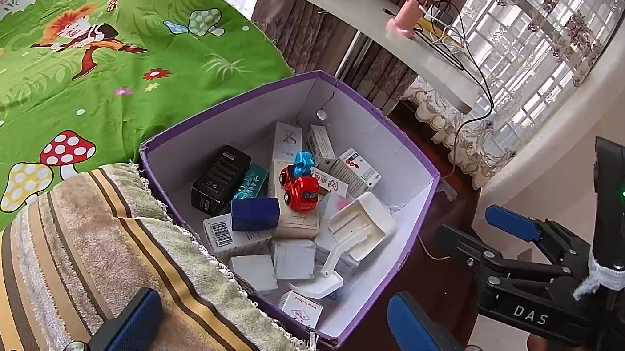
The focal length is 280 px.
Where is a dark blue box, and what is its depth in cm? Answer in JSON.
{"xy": [256, 213], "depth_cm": 26.7}
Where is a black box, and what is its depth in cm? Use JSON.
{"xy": [219, 178], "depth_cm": 31.3}
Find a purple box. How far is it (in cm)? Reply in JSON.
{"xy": [372, 112], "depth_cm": 36.6}
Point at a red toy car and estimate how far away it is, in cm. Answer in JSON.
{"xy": [300, 185], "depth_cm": 28.8}
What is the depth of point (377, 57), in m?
1.175
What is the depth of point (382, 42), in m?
0.354
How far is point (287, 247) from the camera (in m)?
0.288
